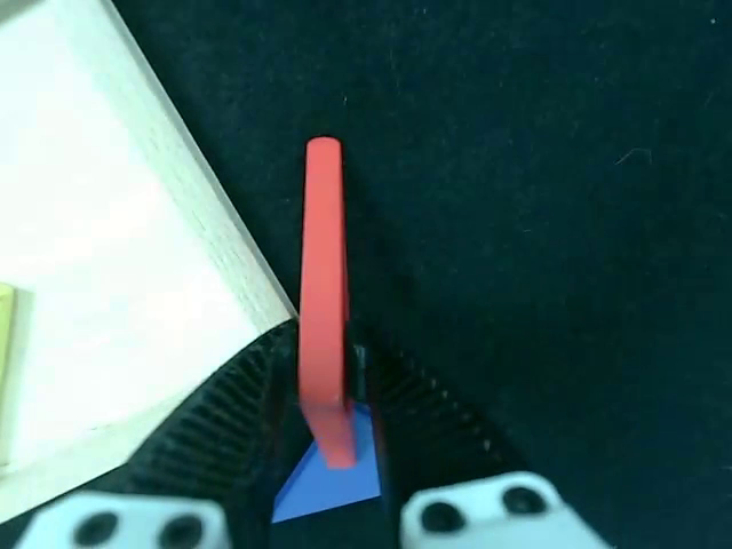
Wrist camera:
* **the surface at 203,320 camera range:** 14.5cm
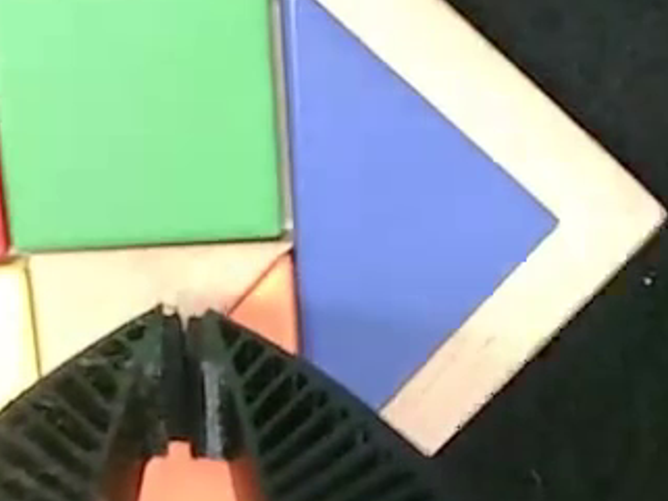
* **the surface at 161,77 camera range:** 12.3cm
